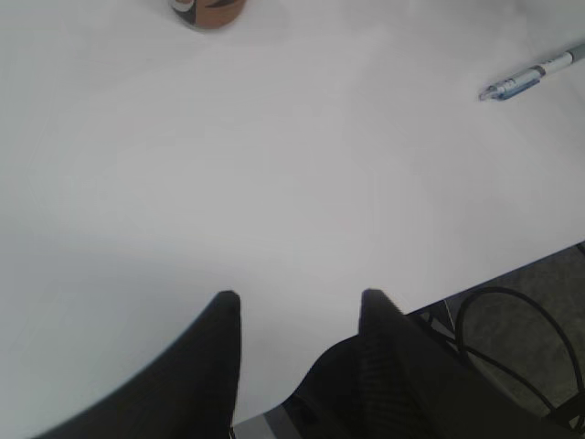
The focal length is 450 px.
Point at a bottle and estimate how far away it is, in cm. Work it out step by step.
Pixel: (207, 14)
Endpoints: (178, 14), (238, 14)
Size in the image = 238 - 178 = 60 px
Real size: about 4.0 cm
Depth = focal length * real size / size in the image = 450 * 4.0 / 60 = 30.0 cm
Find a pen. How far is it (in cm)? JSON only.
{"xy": [506, 89], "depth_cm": 36.7}
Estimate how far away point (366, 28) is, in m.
0.35
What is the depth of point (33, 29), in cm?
30.0
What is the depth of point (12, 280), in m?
0.28
